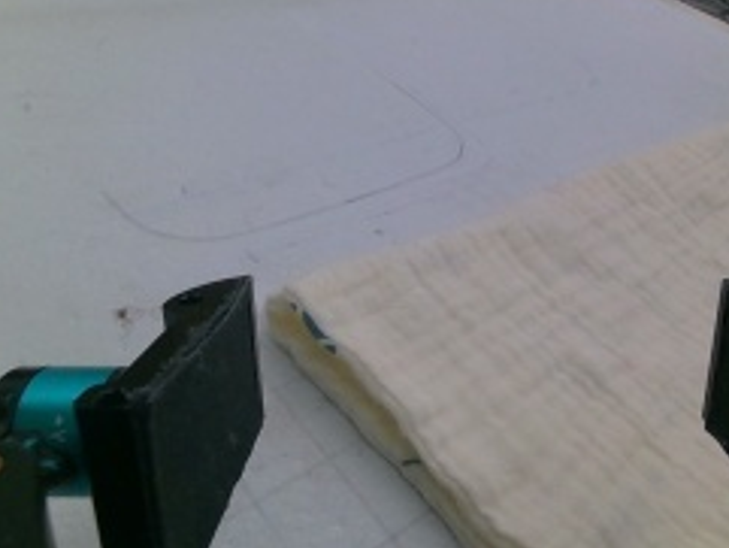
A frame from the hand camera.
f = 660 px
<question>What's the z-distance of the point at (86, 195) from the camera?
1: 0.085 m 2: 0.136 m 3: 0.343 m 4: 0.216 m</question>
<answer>4</answer>
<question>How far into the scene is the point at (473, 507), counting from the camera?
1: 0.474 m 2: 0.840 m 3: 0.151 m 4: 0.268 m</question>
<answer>3</answer>
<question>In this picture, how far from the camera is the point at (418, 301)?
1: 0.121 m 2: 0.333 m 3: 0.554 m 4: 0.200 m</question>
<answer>4</answer>
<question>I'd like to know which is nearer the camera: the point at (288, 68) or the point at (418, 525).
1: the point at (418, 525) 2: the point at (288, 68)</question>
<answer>1</answer>
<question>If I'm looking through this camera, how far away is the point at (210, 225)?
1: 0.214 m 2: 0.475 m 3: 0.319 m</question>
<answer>1</answer>
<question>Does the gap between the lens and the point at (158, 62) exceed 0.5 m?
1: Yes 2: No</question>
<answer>2</answer>
